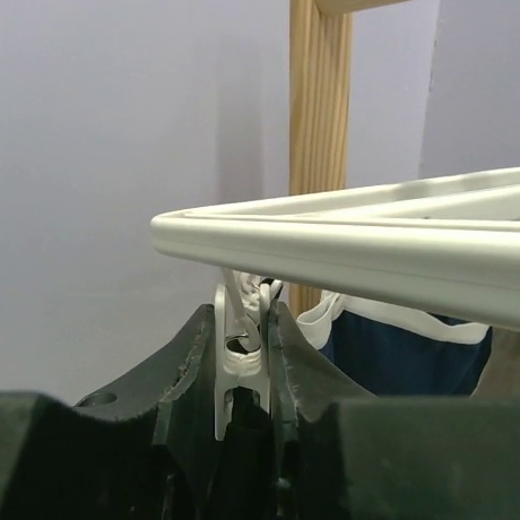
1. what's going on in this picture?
a dark gripper is holding a white plastic piece just under a big white frame, with a wooden post, some blue and white fabric and a pale wall behind.
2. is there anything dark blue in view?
yes, dark blue fabric
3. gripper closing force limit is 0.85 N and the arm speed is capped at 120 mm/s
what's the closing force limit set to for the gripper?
0.85 N
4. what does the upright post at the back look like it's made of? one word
wood
5. The gripper needs to line up with the point at (x=235, y=366); what side-to-side move does that take?
Left: 3 millimetres.
